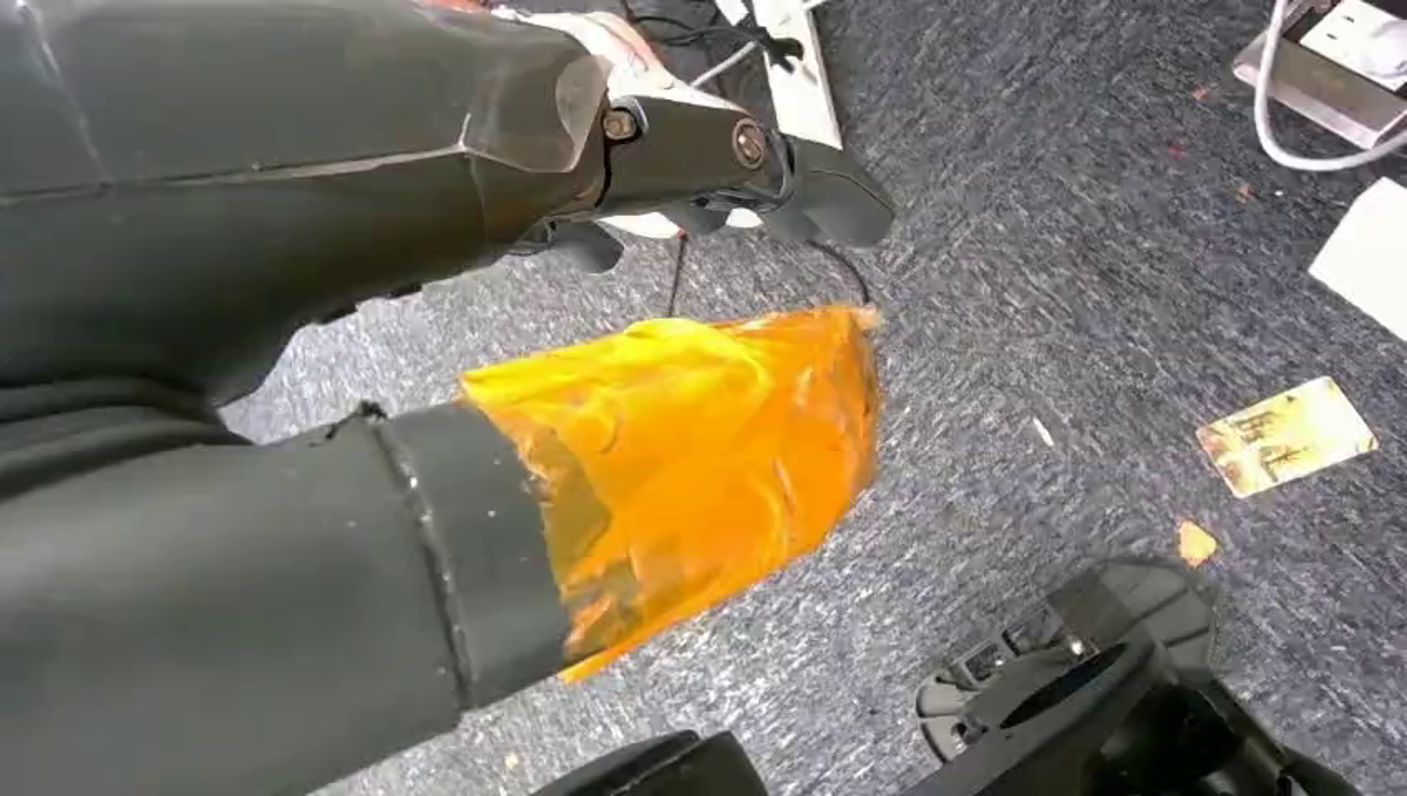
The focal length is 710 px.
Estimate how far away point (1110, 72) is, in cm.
53.5
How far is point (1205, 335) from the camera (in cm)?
48.6
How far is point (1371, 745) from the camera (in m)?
0.427
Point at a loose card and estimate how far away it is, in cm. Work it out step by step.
Position in the image: (1286, 436)
Edges: (1270, 396), (1302, 476)
Apparent size = sqrt((1302 - 1270)**2 + (476 - 396)**2) = 86 px
True size ~ 5.4 cm
Distance from the camera = focal length * true size / apparent size = 710 * 5.4 / 86 = 44.6 cm
